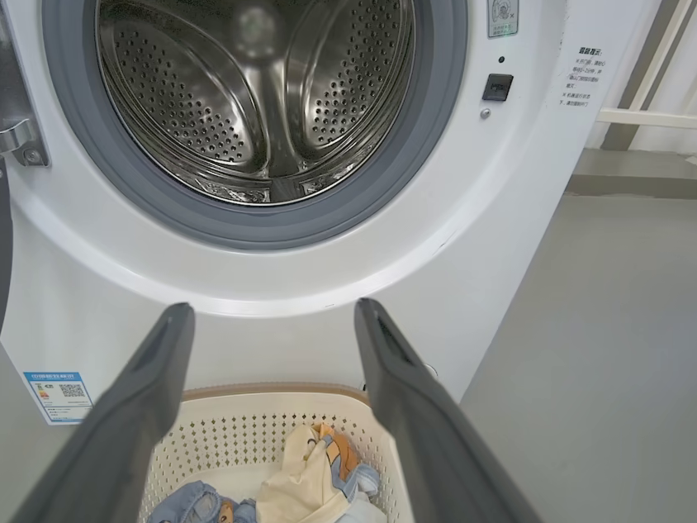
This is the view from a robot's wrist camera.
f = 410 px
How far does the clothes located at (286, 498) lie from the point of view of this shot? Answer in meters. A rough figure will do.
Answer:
0.41 m
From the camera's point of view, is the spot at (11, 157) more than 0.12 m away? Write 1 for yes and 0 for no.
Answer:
1
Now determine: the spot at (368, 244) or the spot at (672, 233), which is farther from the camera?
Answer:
the spot at (672, 233)
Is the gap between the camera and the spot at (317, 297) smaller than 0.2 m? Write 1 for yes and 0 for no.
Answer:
0
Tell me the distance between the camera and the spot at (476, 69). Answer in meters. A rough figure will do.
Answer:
0.34 m
